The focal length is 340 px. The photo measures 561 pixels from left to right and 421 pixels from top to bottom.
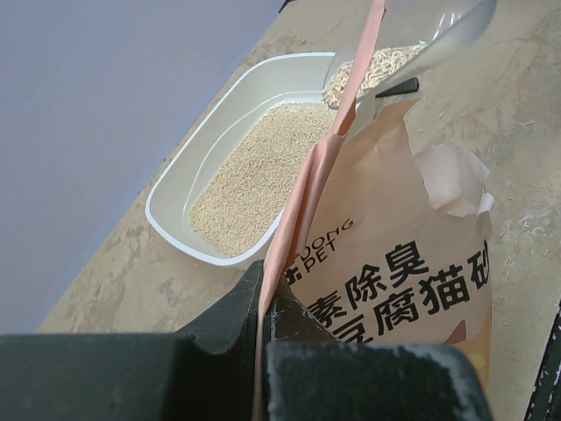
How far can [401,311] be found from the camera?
19.4 cm

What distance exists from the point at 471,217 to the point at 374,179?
0.067 m

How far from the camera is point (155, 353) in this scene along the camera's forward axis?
0.032 meters

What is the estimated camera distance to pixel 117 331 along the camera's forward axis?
52.5cm

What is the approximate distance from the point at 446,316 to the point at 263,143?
1.470 ft

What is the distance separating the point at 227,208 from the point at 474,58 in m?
0.427

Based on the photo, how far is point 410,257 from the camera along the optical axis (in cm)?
18.9

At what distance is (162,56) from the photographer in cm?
72.0

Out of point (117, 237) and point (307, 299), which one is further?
point (117, 237)

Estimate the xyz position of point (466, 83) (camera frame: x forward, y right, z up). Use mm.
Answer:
(468, 250, 179)

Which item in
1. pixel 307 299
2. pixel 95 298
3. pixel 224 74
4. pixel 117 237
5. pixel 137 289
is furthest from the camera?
pixel 224 74

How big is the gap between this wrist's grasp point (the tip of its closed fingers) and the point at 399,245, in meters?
0.080

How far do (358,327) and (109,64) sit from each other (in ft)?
2.268

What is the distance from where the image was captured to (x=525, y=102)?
1.345 ft

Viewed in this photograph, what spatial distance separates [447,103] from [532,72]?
10.2cm

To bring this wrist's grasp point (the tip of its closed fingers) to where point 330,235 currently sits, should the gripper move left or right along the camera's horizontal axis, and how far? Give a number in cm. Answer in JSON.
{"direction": "right", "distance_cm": 3.0}

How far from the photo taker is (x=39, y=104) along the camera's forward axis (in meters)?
0.584

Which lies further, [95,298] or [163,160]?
[163,160]

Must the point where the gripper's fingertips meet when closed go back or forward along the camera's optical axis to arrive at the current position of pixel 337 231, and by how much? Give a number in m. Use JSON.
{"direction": "forward", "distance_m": 0.025}

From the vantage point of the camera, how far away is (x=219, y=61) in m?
0.821

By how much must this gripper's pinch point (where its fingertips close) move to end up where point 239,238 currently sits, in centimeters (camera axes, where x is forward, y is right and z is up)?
(35.3, -6.0, -1.2)

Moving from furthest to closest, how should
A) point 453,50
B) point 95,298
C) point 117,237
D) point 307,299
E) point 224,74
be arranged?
point 224,74, point 117,237, point 95,298, point 453,50, point 307,299

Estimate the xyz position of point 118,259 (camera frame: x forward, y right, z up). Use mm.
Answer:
(627, -309, -85)

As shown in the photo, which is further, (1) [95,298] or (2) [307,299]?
(1) [95,298]

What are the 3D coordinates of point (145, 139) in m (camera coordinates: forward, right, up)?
(0.731, -0.304, 0.160)

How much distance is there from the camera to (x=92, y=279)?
0.632 meters

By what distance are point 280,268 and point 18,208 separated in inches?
26.60
